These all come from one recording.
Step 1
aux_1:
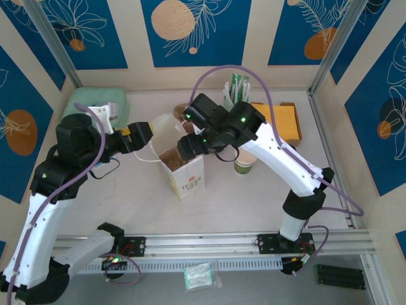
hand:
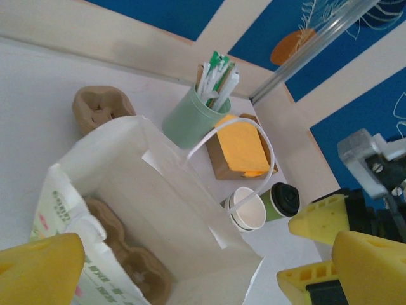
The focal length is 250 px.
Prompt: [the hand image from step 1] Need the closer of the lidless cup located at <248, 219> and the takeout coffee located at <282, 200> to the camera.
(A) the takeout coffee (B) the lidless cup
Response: B

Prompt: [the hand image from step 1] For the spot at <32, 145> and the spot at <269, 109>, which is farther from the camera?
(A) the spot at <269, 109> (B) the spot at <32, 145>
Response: A

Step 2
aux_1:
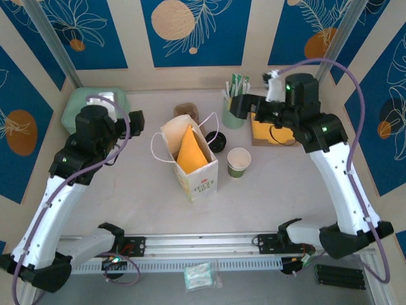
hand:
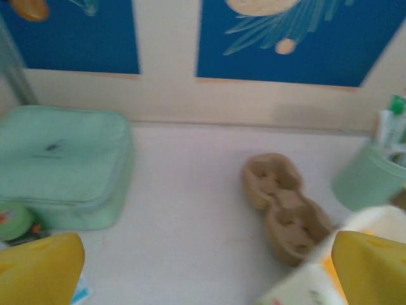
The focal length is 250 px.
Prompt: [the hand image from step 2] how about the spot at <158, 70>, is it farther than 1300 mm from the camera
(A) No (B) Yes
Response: A

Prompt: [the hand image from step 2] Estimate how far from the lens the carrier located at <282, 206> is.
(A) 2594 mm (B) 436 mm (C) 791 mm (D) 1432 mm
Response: B

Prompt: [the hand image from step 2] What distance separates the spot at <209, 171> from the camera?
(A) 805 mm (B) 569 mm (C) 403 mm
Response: B

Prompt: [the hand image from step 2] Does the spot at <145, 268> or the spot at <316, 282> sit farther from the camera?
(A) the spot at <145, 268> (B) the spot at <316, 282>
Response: A

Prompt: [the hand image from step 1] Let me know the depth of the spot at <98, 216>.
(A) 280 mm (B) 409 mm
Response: B

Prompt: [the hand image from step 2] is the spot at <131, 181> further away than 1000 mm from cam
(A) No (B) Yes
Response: A

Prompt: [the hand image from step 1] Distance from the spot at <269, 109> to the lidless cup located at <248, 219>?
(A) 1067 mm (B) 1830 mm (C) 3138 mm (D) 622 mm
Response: D

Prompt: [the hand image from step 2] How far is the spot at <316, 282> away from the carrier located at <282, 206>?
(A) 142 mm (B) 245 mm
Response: B

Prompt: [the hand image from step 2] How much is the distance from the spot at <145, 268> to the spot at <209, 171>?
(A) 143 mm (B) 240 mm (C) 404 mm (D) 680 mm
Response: B

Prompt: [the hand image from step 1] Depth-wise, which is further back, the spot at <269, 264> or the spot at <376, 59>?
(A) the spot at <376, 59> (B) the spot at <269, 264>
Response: A

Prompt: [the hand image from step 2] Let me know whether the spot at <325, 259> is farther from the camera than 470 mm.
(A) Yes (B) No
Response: B

